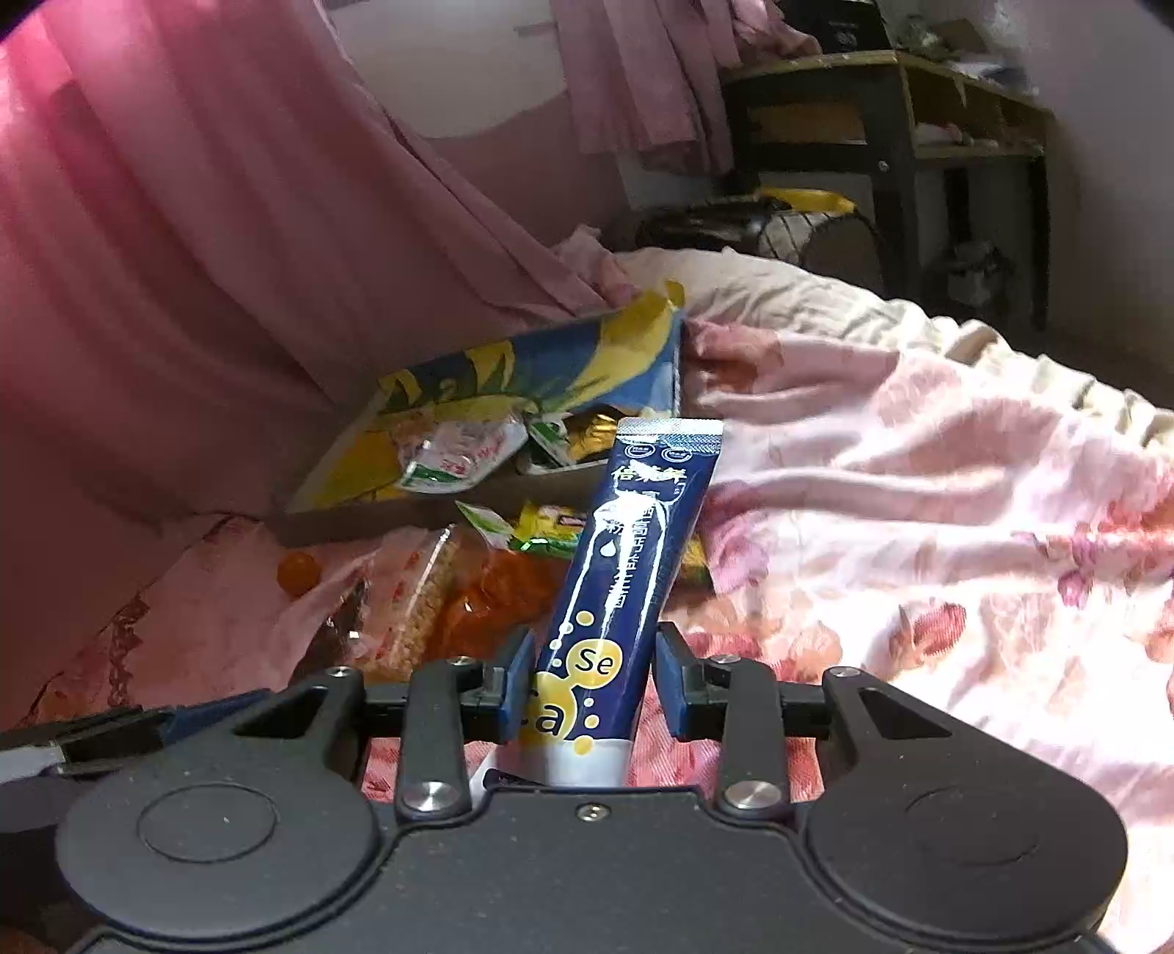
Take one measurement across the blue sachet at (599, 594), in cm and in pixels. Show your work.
Physical size ~ 2.7 cm
Opposite edges: (564, 584), (660, 612)
Size in pixels = sqrt((660 - 564)**2 + (612 - 584)**2) = 100 px
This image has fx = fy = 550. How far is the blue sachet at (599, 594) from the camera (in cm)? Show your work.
Depth = focal length * physical size / size in pixels = 550 * 2.7 / 100 = 14.8 cm
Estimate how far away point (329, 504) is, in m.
0.457
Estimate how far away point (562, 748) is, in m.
0.118
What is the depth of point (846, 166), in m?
0.605
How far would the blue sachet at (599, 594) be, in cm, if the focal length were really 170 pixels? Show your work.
Depth = focal length * physical size / size in pixels = 170 * 2.7 / 100 = 4.6 cm
